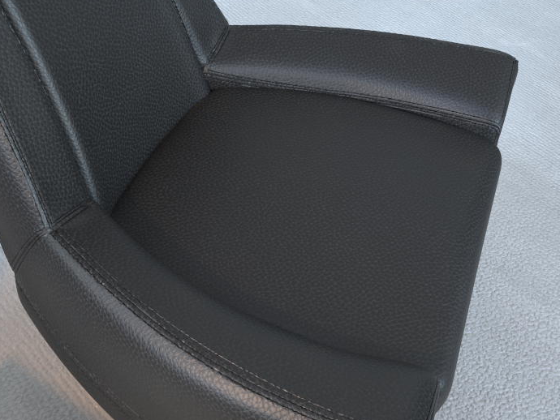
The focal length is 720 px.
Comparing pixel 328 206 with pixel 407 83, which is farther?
pixel 407 83

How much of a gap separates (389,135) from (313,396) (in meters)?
0.54

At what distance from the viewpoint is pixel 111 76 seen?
104cm

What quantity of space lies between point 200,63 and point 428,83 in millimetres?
397

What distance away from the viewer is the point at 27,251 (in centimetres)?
96

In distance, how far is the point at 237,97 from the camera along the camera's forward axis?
1.25 m

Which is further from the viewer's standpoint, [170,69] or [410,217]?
[170,69]

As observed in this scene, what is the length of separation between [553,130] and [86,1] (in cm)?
128

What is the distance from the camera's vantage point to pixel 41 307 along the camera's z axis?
99 cm

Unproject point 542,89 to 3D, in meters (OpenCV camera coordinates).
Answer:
(0.73, -0.33, 1.93)

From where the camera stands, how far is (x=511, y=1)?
226 cm

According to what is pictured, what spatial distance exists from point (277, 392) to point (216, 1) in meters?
1.57

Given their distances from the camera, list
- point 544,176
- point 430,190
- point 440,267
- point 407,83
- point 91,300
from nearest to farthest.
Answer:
point 91,300 → point 440,267 → point 430,190 → point 407,83 → point 544,176

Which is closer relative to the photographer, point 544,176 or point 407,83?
point 407,83

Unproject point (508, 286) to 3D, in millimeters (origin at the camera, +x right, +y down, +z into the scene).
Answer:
(459, 155, 1435)

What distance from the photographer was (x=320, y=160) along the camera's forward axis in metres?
1.13

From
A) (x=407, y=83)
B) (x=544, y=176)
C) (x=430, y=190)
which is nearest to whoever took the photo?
(x=430, y=190)

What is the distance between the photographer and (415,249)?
1.02 meters

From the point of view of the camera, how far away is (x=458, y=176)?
1128 mm

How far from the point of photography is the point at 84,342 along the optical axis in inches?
36.4

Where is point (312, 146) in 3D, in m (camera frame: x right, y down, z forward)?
(0.05, -0.10, 1.16)

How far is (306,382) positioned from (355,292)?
200 millimetres

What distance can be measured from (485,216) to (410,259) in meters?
0.18
